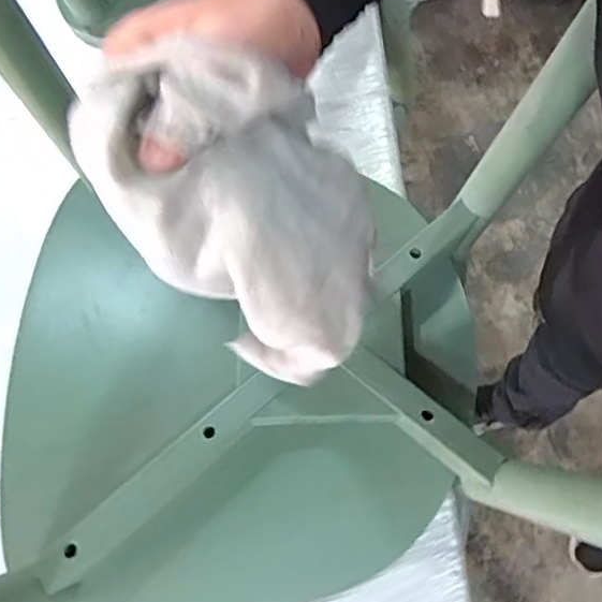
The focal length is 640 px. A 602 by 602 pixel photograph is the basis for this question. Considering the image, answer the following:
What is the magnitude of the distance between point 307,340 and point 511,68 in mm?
1362

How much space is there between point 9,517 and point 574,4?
1542 millimetres

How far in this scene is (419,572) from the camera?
1.805 ft

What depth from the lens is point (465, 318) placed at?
58.9cm

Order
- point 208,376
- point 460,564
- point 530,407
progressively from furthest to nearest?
point 530,407
point 208,376
point 460,564

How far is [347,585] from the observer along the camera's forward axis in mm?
549

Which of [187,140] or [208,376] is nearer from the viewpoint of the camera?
[187,140]

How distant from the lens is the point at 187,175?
270 millimetres

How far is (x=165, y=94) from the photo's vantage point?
0.255m

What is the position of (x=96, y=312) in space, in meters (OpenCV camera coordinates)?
(-0.189, 0.008, 0.628)

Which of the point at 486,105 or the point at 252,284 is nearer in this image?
the point at 252,284

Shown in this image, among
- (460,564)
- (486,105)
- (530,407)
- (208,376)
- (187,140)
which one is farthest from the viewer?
(486,105)

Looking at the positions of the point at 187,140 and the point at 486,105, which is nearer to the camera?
the point at 187,140

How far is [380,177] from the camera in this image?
0.661 m

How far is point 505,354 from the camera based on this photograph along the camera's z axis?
4.083 feet

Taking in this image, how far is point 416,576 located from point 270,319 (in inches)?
13.88

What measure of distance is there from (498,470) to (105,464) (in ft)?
1.055

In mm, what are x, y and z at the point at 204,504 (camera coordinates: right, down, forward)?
(-78, 167, 567)

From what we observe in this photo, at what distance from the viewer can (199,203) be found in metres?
0.276

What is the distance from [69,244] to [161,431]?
0.658 ft

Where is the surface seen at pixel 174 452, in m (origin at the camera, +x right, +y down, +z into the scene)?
(-0.096, 0.115, 0.525)

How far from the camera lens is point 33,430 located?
58.7 centimetres

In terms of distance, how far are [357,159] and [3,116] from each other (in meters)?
0.390
